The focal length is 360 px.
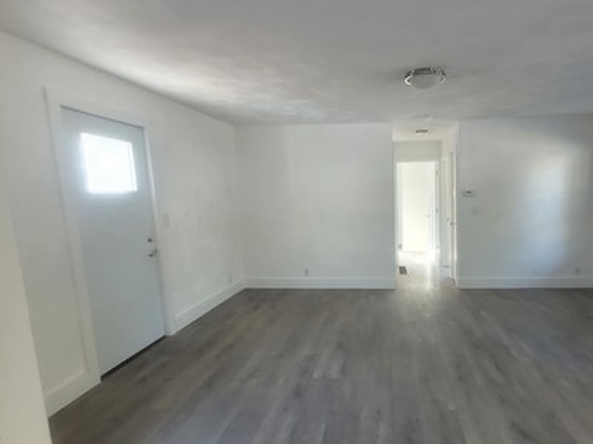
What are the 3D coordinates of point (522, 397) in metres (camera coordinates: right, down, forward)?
(1.59, 1.24, 2.16)

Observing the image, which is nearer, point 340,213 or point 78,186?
point 78,186

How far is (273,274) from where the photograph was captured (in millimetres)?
5752

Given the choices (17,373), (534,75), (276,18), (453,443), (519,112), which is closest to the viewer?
(17,373)

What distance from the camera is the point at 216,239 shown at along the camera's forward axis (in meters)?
5.09

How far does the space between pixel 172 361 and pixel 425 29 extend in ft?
10.8

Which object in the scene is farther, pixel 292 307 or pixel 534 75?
pixel 292 307

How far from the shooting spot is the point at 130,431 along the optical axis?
2397 millimetres

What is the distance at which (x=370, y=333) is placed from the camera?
11.8ft

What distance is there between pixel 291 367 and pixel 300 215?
2874 millimetres

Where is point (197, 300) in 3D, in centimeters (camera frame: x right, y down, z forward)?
(-111, 97, 457)

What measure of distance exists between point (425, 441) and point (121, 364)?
2693 millimetres

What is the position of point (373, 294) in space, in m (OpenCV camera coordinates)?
(1.16, 1.06, 5.01)

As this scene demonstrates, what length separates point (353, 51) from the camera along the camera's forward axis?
257 cm

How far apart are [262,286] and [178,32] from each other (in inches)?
157

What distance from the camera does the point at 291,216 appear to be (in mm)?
5619

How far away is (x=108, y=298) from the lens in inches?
131

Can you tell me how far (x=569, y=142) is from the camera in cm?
443

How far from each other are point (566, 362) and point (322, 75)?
3.16 metres

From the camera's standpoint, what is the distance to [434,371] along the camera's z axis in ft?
8.71

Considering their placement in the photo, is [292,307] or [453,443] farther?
[292,307]

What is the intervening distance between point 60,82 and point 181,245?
1827 mm

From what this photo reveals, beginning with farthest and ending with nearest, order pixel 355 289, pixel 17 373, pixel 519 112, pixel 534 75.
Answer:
pixel 355 289, pixel 519 112, pixel 534 75, pixel 17 373
